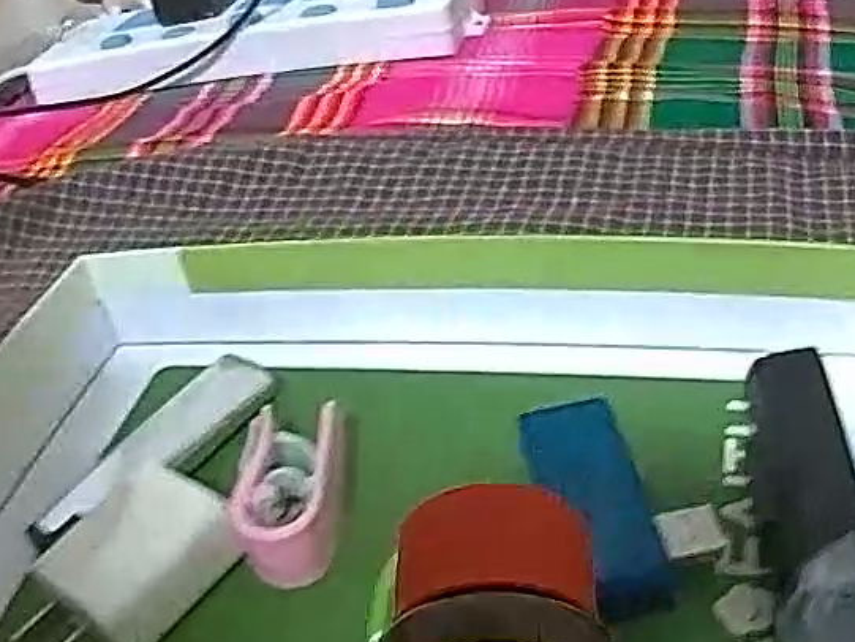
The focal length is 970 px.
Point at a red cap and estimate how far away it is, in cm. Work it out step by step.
Pixel: (495, 533)
Endpoints: (397, 550), (589, 549)
Apparent size = sqrt((589 - 397)^2 + (550 - 549)^2) = 192 px
Physical size: about 2.5 cm
Distance = focal length * physical size / apparent size = 970 * 2.5 / 192 = 12.6 cm
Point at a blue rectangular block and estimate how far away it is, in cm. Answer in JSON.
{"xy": [574, 448], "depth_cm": 21.1}
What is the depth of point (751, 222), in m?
0.296
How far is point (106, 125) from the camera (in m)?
0.451
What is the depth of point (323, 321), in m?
0.272
